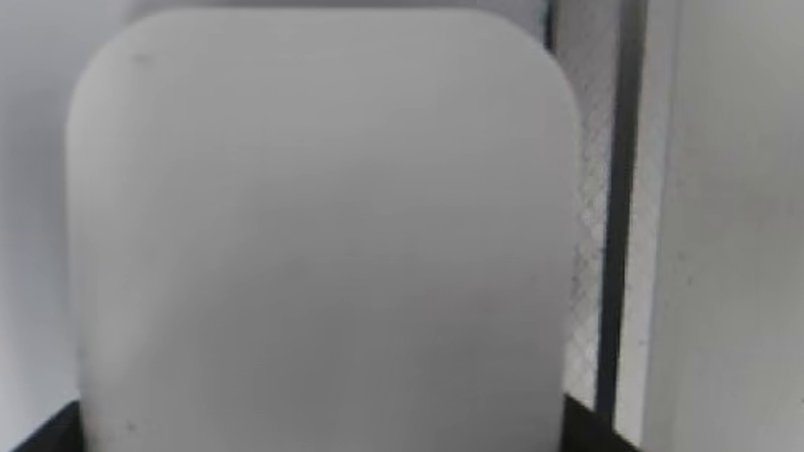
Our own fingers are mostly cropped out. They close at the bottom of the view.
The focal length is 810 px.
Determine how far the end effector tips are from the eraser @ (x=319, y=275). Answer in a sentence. Right now, the eraser @ (x=319, y=275) is 3.7 cm from the gripper tips.
